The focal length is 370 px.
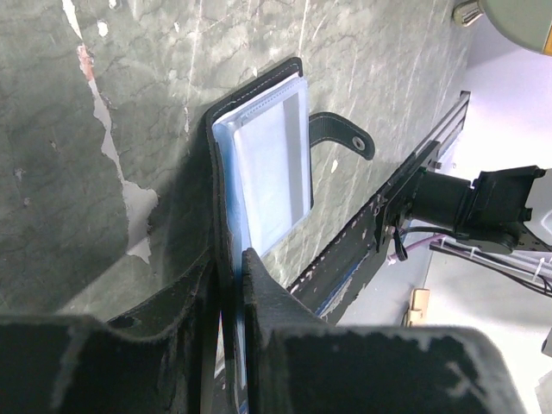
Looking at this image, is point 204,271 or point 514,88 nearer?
point 204,271

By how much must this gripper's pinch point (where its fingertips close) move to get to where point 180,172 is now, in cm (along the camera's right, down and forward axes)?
(-2.4, -3.4, 1.2)

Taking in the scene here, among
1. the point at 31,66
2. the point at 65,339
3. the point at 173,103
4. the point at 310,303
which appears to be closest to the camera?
the point at 65,339

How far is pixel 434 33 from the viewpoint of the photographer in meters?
0.403

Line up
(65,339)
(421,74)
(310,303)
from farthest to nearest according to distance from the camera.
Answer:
1. (421,74)
2. (310,303)
3. (65,339)

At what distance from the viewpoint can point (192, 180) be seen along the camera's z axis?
0.167 m

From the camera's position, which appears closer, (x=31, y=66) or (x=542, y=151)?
(x=31, y=66)

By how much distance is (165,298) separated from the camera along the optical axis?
9.0 cm

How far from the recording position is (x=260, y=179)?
0.636 ft

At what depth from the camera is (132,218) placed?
0.476 ft

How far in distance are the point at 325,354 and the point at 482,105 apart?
739 mm

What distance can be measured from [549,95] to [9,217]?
72.3 centimetres

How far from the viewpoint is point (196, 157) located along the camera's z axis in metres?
0.165

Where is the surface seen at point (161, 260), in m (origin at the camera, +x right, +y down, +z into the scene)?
(-0.052, 0.024, 0.165)

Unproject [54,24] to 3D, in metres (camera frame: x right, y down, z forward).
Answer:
(-0.064, -0.053, 0.102)

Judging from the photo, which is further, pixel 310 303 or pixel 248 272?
pixel 310 303

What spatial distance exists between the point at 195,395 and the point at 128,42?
4.38 inches

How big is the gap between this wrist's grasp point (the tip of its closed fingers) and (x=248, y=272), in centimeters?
3.7

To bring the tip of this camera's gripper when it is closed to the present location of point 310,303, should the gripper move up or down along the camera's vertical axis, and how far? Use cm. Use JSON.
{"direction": "down", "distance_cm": 6.7}

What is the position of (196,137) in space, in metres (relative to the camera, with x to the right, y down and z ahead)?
(-0.035, -0.031, 0.162)

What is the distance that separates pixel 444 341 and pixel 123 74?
12.6 centimetres

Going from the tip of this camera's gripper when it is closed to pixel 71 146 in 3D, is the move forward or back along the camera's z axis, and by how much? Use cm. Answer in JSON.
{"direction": "back", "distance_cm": 3.2}

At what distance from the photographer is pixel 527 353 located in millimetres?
1014

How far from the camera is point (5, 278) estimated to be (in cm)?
11.0

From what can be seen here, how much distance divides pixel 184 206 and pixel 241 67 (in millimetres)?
70

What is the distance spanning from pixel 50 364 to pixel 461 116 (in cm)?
73.6

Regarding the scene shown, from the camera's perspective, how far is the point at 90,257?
13.4 centimetres
